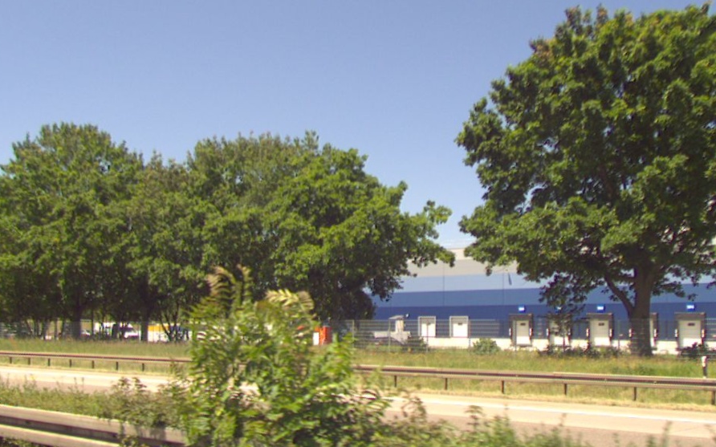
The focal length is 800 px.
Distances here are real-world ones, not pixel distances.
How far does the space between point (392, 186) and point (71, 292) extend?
87.5 ft

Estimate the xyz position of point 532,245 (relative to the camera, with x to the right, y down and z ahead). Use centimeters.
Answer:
(760, 99, 3573)

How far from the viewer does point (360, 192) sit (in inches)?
1897

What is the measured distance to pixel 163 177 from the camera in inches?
2303

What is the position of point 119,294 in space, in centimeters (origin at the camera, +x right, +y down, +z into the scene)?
(-1947, 560, 6387)

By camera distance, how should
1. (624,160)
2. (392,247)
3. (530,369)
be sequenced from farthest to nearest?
(392,247)
(624,160)
(530,369)

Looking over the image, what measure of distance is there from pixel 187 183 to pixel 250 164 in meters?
6.28

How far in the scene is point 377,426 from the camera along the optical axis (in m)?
13.3

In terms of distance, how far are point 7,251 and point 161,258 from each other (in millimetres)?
23660

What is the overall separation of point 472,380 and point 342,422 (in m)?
15.0

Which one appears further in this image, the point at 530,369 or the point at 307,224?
the point at 307,224

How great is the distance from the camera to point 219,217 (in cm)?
5593

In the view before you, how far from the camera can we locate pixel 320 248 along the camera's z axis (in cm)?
4640

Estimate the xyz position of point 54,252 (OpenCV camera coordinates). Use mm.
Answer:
(-22675, 2033, 58783)

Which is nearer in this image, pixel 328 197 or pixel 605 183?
pixel 605 183

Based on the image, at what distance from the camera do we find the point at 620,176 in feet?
128

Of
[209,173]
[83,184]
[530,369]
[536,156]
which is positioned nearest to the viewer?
[530,369]

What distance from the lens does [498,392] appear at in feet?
79.6

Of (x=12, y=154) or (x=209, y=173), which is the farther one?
(x=12, y=154)

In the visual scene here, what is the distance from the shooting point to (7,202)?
230 ft

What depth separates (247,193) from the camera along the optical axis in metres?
54.0

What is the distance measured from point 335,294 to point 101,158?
32606 millimetres

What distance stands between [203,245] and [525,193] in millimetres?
21209
